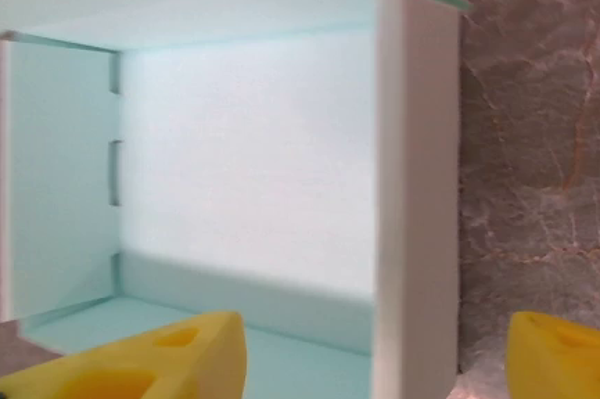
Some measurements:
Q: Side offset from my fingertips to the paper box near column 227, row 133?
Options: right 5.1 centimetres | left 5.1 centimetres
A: left 5.1 centimetres
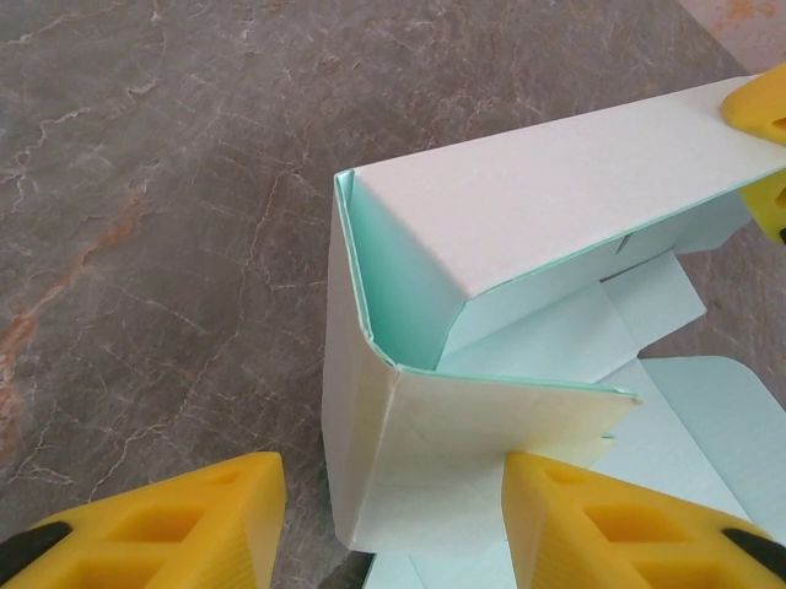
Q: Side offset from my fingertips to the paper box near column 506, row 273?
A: right 1.9 centimetres
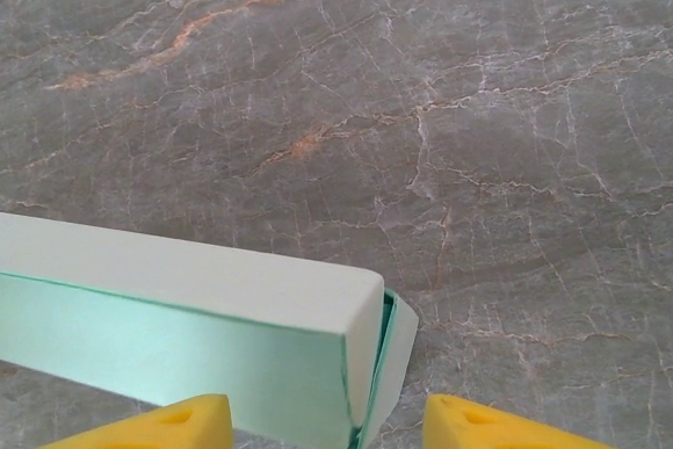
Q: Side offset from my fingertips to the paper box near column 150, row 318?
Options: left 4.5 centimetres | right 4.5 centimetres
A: left 4.5 centimetres
